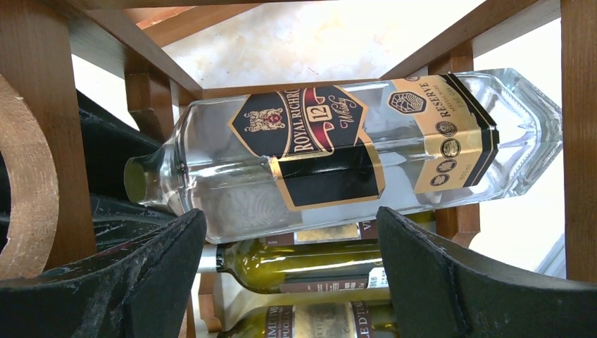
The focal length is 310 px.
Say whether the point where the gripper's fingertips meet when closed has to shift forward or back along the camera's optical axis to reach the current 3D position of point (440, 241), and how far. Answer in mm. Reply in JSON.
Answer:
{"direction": "back", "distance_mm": 48}

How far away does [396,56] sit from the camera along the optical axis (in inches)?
13.66

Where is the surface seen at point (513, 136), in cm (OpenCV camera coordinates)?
(10.7, -1.7, 15.1)

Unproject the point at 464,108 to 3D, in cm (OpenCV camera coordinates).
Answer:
(8.5, -3.2, 15.6)

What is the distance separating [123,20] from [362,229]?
22.7 centimetres

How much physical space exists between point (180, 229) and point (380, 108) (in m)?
0.111

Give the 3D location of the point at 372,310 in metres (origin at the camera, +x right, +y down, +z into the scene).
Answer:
(0.072, 0.137, 0.298)

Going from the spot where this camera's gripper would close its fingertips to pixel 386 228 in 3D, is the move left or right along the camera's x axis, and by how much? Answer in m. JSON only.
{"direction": "right", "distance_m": 0.042}

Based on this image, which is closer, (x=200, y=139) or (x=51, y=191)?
(x=51, y=191)

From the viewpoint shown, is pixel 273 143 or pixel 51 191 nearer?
pixel 51 191

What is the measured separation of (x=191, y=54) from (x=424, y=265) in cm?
32.0

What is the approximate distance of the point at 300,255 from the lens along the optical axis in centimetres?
27.3

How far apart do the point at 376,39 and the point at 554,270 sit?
14.22 inches

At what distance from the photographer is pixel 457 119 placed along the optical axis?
152 millimetres

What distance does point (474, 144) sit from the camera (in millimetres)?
149

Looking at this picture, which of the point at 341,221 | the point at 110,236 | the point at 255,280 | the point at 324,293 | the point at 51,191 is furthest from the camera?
the point at 324,293

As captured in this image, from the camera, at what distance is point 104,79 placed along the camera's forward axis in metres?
0.321

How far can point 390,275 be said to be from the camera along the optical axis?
12.6 cm

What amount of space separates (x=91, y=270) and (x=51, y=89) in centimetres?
6.1

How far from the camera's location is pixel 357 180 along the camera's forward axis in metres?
0.151

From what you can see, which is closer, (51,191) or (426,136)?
(51,191)

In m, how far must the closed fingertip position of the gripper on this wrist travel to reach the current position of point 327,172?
0.027

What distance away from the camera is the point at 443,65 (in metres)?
0.203

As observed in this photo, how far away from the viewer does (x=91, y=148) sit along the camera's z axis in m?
0.164

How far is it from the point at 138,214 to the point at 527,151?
20.1 cm

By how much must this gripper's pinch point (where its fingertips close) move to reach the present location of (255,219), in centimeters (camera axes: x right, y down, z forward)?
(-1.9, 0.5, 1.2)

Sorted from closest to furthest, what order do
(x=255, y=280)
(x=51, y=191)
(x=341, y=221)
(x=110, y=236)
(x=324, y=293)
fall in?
(x=51, y=191) < (x=110, y=236) < (x=341, y=221) < (x=255, y=280) < (x=324, y=293)
